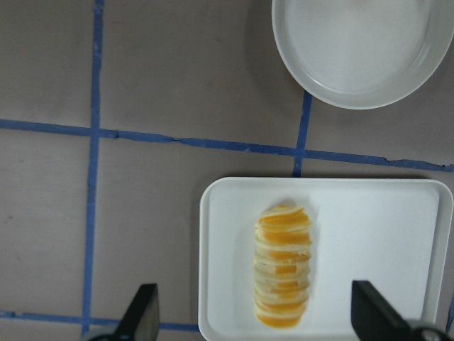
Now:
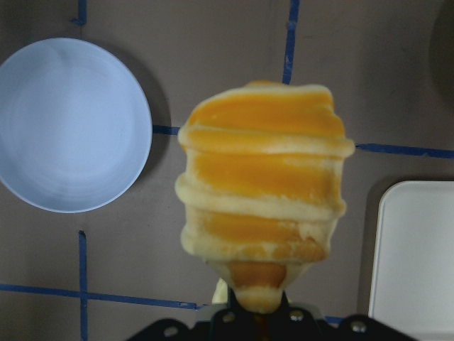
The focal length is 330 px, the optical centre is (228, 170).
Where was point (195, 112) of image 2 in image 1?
moved
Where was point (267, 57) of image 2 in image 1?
[74, 43]
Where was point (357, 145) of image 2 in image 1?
[177, 140]
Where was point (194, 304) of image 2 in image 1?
[13, 313]
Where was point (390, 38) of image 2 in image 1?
[202, 28]
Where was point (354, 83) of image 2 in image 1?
[168, 73]
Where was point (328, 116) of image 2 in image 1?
moved
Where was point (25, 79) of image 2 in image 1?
out of view
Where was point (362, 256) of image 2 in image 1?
[191, 257]
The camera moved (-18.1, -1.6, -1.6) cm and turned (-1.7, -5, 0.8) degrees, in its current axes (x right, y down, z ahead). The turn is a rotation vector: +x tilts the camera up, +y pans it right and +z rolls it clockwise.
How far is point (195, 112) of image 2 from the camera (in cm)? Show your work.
Match in image 1: it moved, so can't triangulate
Estimated depth ≈ 11.9 cm
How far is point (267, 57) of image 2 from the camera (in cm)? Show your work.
Match in image 1: (74, 43)
Lens distortion: small
Without the rotation = (74, 43) rotated by (1.7, 5, -0.8) degrees = (104, 38)
Parallax in x = 104 - 267 = -163 px
Pixels from centre = 104 - 228 = -124 px
Depth = (focal length × move right - pixels from centre × move ahead) / parallax = (330 × (-18.1) - (-124) × (-1.6)) / (-163) = (-5973 - 198.4) / (-163) = -6171.4 / (-163) = 37.9 cm
